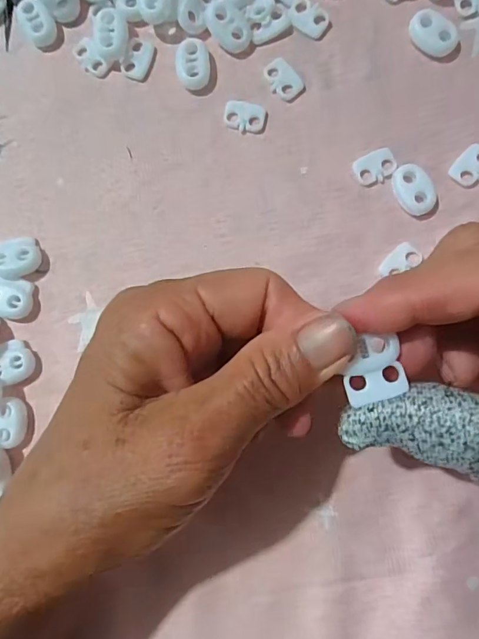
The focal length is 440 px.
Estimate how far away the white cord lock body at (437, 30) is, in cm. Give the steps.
Edges: (413, 16), (454, 49)
Physical size ≈ 2.3 cm
Apparent size = √((454 − 413)² + (49 − 16)²) = 53 px
Distance = focal length × physical size / apparent size = 440 × 2.3 / 53 = 19.1 cm
